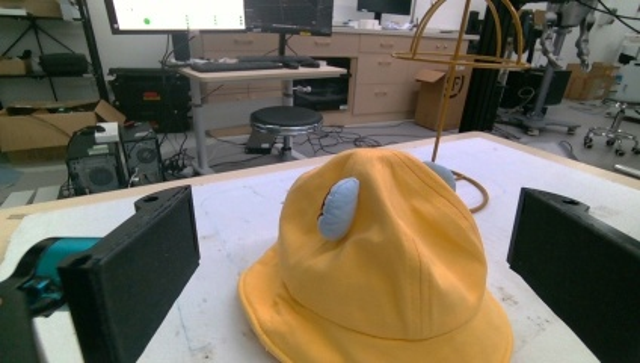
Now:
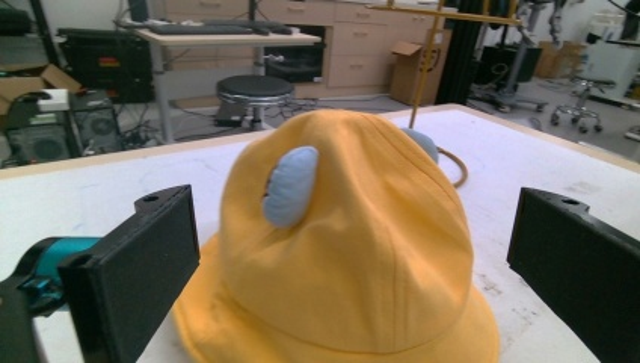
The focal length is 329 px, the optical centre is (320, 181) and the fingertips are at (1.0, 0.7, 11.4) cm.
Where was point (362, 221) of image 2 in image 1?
[394, 235]
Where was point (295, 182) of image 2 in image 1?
[343, 205]
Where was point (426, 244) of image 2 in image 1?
[446, 254]
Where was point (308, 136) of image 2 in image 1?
[351, 170]
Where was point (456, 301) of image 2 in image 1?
[472, 301]
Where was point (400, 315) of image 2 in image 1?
[426, 309]
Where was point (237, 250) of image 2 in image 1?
[295, 258]
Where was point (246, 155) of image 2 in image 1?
[299, 184]
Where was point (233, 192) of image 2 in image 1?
[289, 213]
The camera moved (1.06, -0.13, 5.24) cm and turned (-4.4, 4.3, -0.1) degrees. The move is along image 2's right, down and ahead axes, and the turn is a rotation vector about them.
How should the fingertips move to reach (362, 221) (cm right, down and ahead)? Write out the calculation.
Same point in image 1: (394, 235)
Lens distortion: small
Corrected for the turn = (394, 235) rotated by (4.4, -4.3, 0.1) degrees = (368, 209)
Disparity in y = 209 - 221 = -12 px
Pixels from centre = 209 - 181 = 28 px
Depth = (focal length · move down - pixels from centre · move ahead) / disparity = (329 · (-0.13) - 28 · 5.24) / (-12) = (-42.77 - 146.72) / (-12) = -189.49 / (-12) = 15.8 cm
Right of the camera = (x - centre x) · depth / focal length = (362 - 320) · 15.8 / 329 = 2.0 cm
Down from the camera = (y - centre y) · depth / focal length = (221 - 181) · 15.8 / 329 = 1.9 cm
From the fingertips = (right, down, depth) - fingertips = (2.0, 1.9, 15.8) - (1.0, 0.7, 11.4) = (1.0, 1.2, 4.4) cm
Is that point where the fingertips would close? no
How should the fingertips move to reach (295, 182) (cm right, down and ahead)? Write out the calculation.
Same point in image 1: (343, 205)
Lens distortion: small
Corrected for the turn = (343, 205) rotated by (4.4, -4.3, 0.1) degrees = (318, 180)
Disparity in x = 318 - 295 = 23 px
Pixels from centre = 318 - 320 = -2 px
Depth = (focal length · move right - pixels from centre · move ahead) / disparity = (329 · 1.06 - (-2) · 5.24) / 23 = (348.74 - (-10.48)) / 23 = 359.22 / 23 = 15.6 cm
Right of the camera = (x - centre x) · depth / focal length = (295 - 320) · 15.6 / 329 = -1.2 cm
Down from the camera = (y - centre y) · depth / focal length = (182 - 181) · 15.6 / 329 = 0.0 cm
From the fingertips = (right, down, depth) - fingertips = (-1.2, 0.0, 15.6) - (1.0, 0.7, 11.4) = (-2.2, -0.7, 4.2) cm
Is that point where the fingertips would close? no
